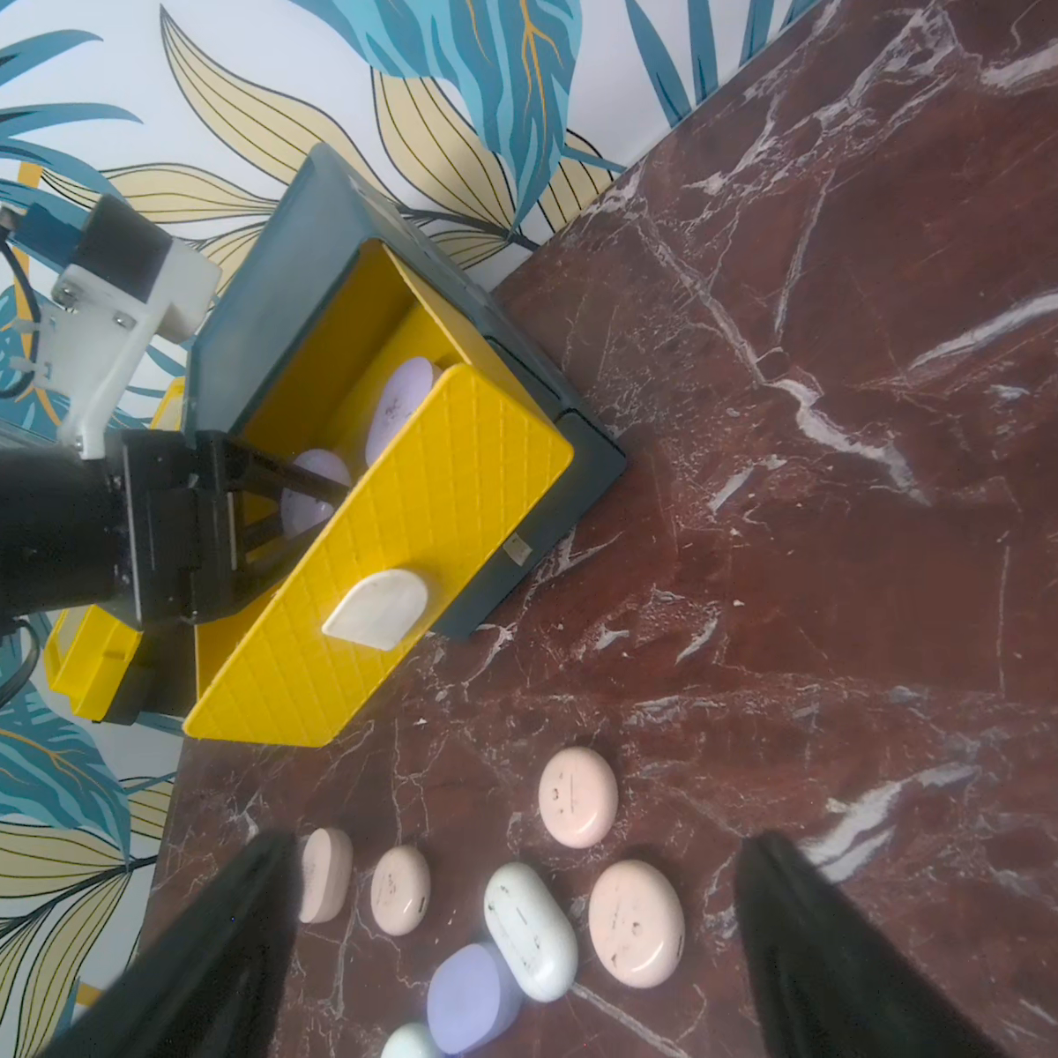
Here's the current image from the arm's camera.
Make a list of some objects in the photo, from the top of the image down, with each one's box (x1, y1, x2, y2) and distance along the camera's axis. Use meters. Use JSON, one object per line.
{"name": "white oval soap", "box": [365, 357, 441, 466], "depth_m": 0.289}
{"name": "white oval soap", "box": [539, 747, 618, 848], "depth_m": 0.332}
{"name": "white oval soap", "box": [299, 828, 353, 924], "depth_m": 0.454}
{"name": "white oval soap", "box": [370, 846, 430, 936], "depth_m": 0.396}
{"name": "white oval soap", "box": [589, 861, 685, 988], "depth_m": 0.285}
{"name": "white oval soap", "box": [484, 862, 578, 1003], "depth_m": 0.317}

